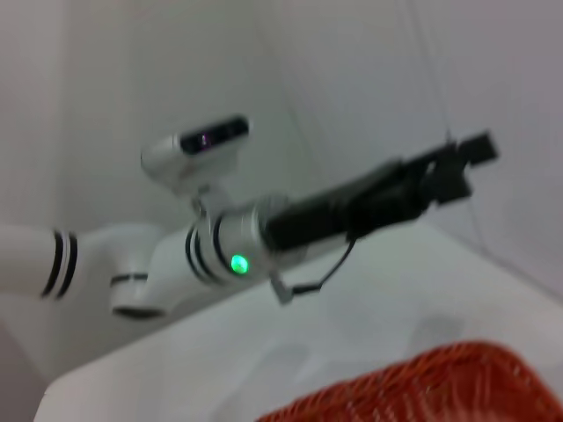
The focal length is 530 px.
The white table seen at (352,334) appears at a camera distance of 59.4 centimeters.
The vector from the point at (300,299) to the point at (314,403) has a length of 31.1 centimeters.
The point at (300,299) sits 70.9 centimeters from the camera.
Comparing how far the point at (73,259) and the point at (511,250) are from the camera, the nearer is the point at (73,259).
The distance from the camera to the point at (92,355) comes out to 93.1 centimeters.
